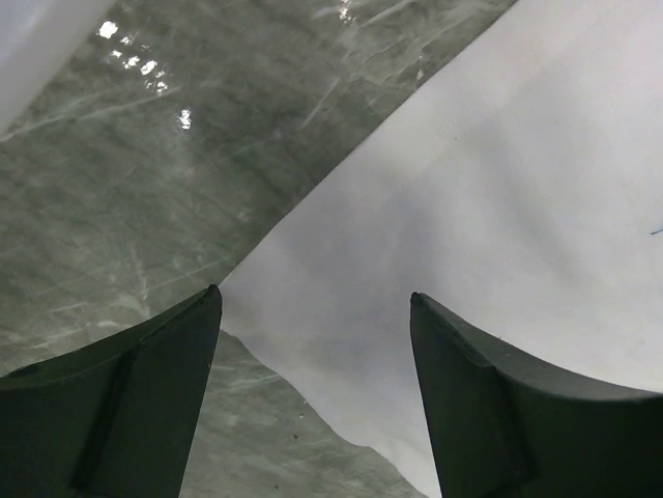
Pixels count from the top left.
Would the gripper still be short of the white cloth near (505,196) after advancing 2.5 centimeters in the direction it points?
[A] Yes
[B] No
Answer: A
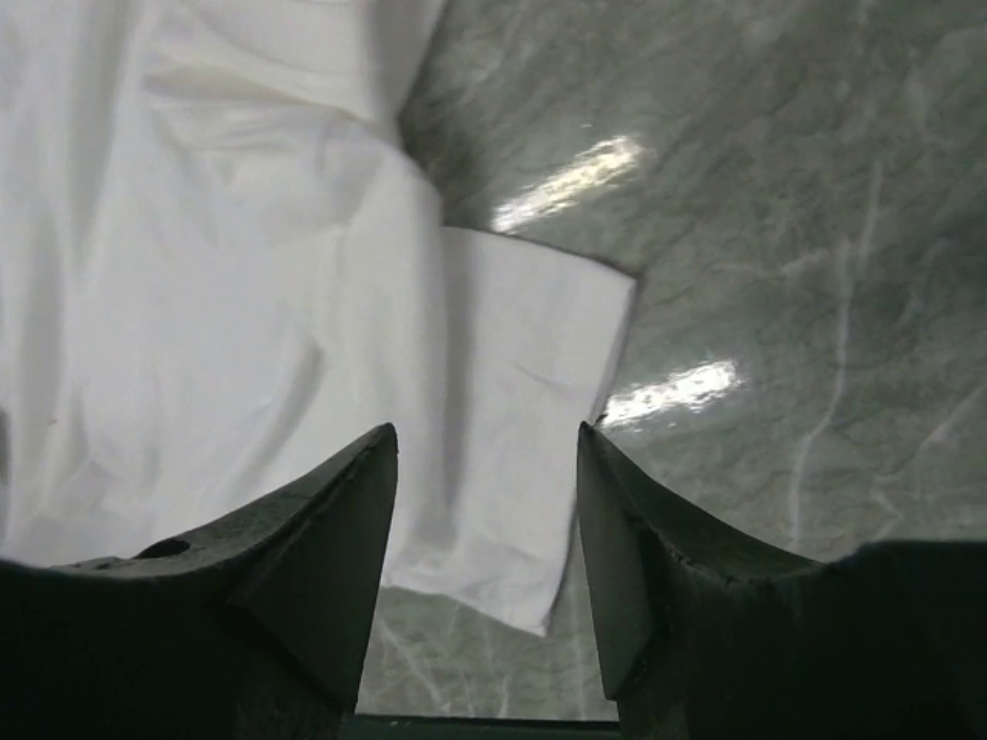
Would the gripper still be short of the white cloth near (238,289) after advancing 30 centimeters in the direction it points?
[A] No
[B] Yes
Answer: A
